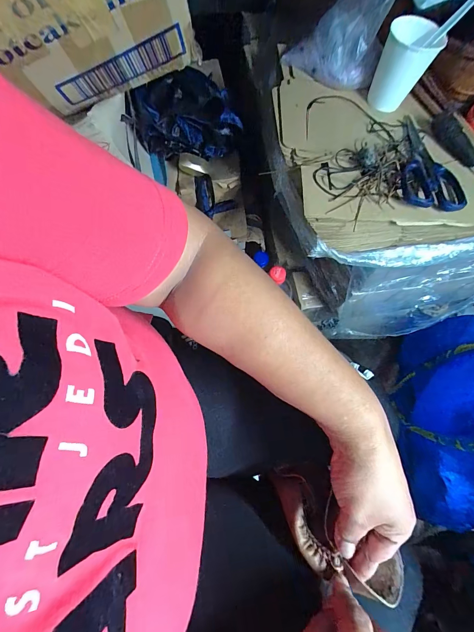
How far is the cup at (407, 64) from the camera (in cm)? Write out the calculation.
Edges: (431, 21), (367, 103)
True size ≈ 14.4 cm
Size in the image = √((431 - 367)² + (103 - 21)²) = 104 px
Focal length ≈ 300 px
Depth = focal length · true size / size in the image = 300 · 14.4 / 104 = 41.5 cm
